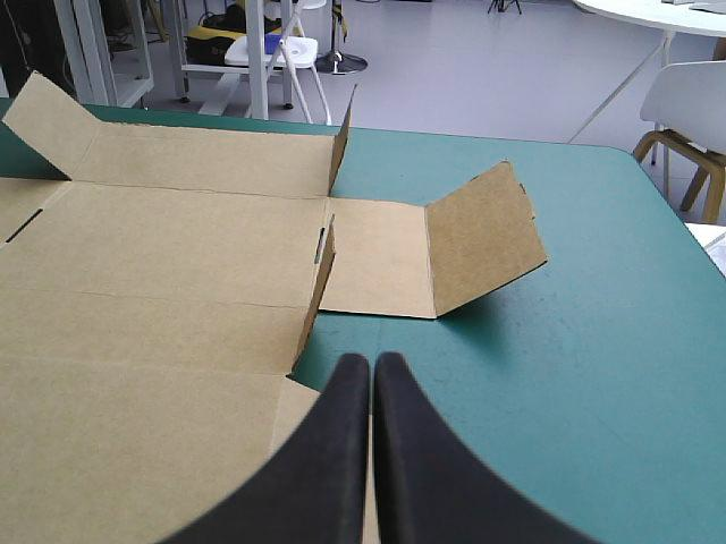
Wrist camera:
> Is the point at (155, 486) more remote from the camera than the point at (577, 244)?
nope
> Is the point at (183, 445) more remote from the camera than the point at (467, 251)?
nope
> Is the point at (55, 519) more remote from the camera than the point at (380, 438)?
yep
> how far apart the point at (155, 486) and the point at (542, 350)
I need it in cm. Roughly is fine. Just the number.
29
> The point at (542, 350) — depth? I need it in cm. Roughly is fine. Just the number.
43
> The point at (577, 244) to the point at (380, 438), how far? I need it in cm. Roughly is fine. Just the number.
52
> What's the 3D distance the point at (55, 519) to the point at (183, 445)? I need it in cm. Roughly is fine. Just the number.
7
